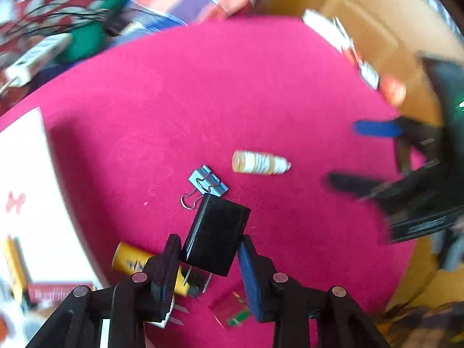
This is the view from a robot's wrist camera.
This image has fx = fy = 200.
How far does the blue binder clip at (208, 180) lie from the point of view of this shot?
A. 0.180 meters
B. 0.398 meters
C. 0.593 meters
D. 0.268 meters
A. 0.180 meters

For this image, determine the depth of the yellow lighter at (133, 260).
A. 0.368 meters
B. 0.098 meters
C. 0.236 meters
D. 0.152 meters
D. 0.152 meters

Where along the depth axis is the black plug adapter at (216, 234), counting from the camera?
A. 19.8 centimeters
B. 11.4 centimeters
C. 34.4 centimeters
B. 11.4 centimeters

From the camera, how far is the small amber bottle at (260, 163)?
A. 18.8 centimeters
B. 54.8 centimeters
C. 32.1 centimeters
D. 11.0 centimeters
A. 18.8 centimeters

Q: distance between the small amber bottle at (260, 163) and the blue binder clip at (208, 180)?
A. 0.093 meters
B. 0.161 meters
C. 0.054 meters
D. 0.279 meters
C. 0.054 meters

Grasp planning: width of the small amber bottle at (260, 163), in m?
0.022 meters.

